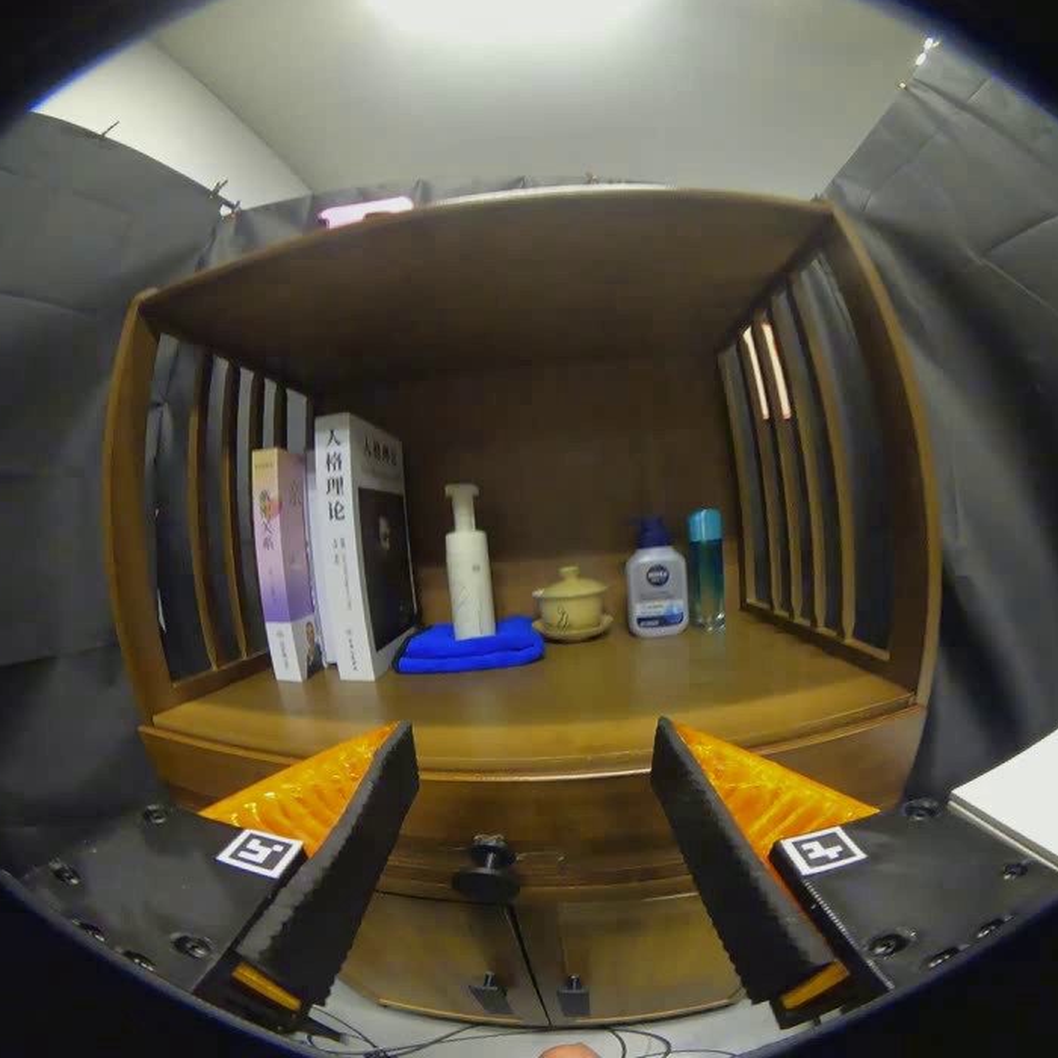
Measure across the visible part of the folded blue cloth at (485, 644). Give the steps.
Real size ≈ 13.0 cm
Opposite edges: (401, 655), (542, 638)
Size in the image = √((542 - 401)² + (655 - 638)²) = 142 px
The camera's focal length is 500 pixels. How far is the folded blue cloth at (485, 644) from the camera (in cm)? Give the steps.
Depth = focal length · real size / size in the image = 500 · 13.0 / 142 = 45.8 cm
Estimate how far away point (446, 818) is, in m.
0.24
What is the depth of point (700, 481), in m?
0.58
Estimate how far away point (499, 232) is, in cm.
29.0
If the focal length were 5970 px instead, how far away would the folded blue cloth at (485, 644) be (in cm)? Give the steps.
Depth = focal length · real size / size in the image = 5970 · 13.0 / 142 = 546.5 cm
